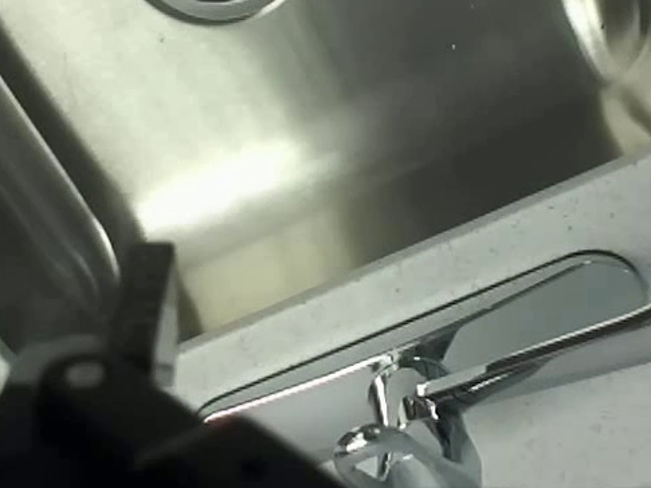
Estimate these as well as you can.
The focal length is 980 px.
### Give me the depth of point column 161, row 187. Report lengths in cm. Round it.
around 65 centimeters

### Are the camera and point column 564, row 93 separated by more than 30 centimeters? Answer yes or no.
yes

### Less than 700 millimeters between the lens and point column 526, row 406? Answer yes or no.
yes

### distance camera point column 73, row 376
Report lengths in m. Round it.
around 0.11 meters

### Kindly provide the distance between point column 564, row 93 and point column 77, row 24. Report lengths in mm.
around 302 millimeters

